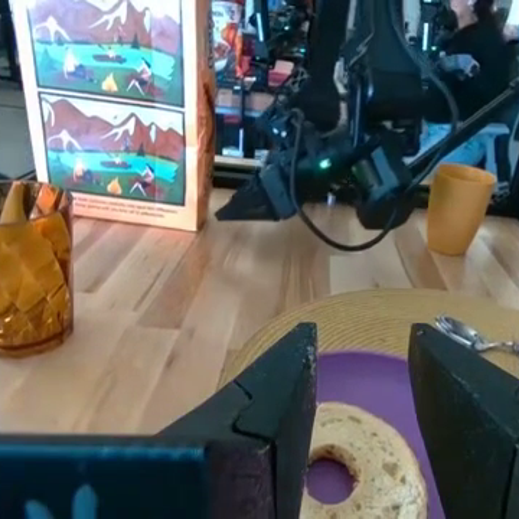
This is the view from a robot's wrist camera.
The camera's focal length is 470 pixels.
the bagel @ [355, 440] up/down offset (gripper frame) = Down: 5.5 in.
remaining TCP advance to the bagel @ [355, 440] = 5.1 in.
